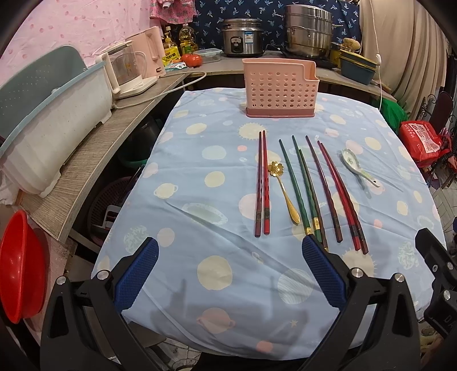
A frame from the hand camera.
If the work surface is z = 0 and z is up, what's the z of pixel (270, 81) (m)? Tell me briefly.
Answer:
It's 0.098 m up.
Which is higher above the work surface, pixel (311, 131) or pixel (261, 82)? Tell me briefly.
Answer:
It's pixel (261, 82).
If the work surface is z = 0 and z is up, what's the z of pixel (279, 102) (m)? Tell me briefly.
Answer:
Its height is 0.041 m.
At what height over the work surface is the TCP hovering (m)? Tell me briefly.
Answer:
The drop is 0.102 m.
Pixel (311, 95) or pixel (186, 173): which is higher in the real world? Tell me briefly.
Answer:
Pixel (311, 95) is higher.
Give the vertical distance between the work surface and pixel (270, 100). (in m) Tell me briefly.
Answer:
Its height is 0.045 m.
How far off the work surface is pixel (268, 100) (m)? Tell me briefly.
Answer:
Its height is 0.044 m.
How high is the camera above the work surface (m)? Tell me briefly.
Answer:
It's 0.225 m up.
